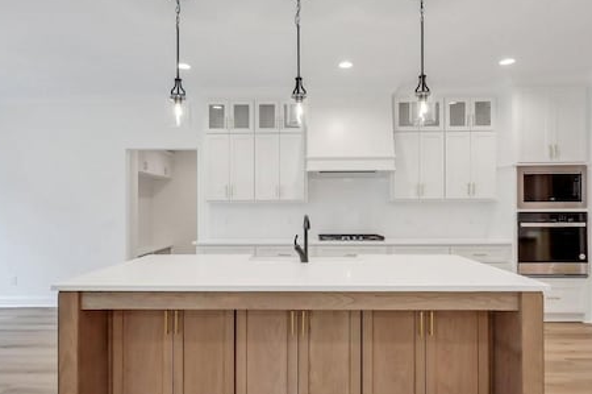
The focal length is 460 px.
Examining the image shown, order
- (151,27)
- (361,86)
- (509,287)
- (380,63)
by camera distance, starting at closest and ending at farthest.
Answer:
(509,287) < (151,27) < (380,63) < (361,86)

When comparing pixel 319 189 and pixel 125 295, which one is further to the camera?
pixel 319 189

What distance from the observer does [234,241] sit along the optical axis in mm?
5246

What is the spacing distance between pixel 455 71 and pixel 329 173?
1.71 m

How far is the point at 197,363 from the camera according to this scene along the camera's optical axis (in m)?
2.50

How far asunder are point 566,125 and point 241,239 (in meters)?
3.87

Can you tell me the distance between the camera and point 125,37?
376cm

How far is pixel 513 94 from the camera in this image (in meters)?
5.05

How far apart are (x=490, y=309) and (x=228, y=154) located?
3751mm

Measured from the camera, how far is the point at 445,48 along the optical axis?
3.99 meters

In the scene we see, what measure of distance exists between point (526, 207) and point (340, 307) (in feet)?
11.8

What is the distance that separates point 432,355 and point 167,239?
594 cm

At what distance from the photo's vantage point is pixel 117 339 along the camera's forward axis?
2.52 m

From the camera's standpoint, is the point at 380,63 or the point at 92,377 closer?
the point at 92,377

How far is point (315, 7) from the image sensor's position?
315cm

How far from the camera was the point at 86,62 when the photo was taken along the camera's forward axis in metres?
4.41

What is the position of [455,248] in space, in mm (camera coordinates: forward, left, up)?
(4997, -1758, -565)

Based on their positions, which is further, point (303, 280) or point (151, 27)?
point (151, 27)

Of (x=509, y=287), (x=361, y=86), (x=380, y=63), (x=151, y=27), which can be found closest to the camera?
(x=509, y=287)

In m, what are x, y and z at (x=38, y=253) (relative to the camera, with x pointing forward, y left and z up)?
(5.74, 3.21, -0.71)

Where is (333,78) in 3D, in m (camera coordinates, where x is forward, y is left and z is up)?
(4.87, -0.40, 1.25)

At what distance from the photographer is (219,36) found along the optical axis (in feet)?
12.2

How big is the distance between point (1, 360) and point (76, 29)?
2708mm
